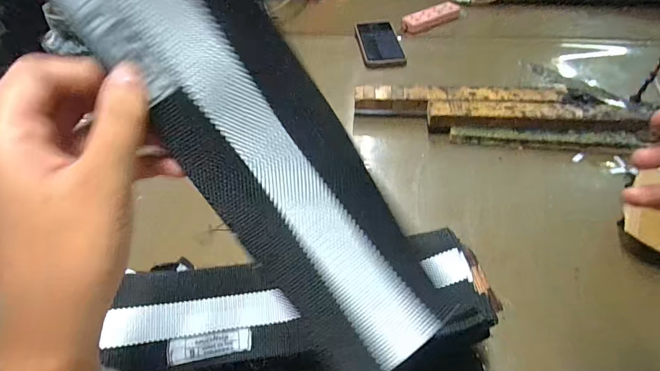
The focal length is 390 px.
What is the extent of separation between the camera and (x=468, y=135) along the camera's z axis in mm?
586

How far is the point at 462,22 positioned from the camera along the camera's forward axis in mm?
948

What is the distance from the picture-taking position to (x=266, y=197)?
199 millimetres

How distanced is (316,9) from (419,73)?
15.39 inches

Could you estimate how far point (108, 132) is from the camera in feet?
0.50

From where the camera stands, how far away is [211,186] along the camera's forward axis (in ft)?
0.63

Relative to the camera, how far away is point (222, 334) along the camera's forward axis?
11.74 inches

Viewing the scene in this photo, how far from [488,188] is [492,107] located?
0.447ft

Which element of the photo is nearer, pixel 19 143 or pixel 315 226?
pixel 19 143

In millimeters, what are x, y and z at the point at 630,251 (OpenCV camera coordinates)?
(348, 76, 448)

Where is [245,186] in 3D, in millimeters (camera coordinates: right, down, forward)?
(-43, 0, 196)

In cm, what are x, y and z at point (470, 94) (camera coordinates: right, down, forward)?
(22.1, -14.4, 60.9)

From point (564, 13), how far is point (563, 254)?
2.899ft

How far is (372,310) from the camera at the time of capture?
0.670 feet

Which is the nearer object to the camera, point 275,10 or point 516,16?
point 275,10

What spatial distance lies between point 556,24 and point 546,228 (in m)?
0.85

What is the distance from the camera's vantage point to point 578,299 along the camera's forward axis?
16.85 inches

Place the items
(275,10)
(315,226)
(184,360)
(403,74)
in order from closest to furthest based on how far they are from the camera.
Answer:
1. (315,226)
2. (184,360)
3. (403,74)
4. (275,10)

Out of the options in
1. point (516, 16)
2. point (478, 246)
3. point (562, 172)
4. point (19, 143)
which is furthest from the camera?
point (516, 16)

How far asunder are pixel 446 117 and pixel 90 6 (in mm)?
508

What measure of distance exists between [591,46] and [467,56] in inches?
18.01

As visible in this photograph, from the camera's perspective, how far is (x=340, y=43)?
809 millimetres

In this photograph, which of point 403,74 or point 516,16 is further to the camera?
point 516,16
